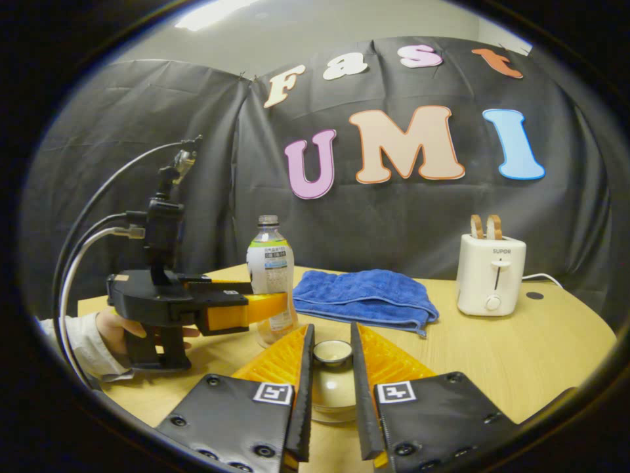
Quick check: how far is the point at (486,179) from the point at (405,251), in millimeters?
~402 millimeters.
Estimate depth: the teacup lid @ (333,352). In millimeters, please.
~114 millimeters.
Compare the point at (283,353) with the point at (354,184): which one is closer to the camera?
The point at (283,353).
what is distance of the point at (405,251) to the camera
In millimeters, please.
~677 millimeters.
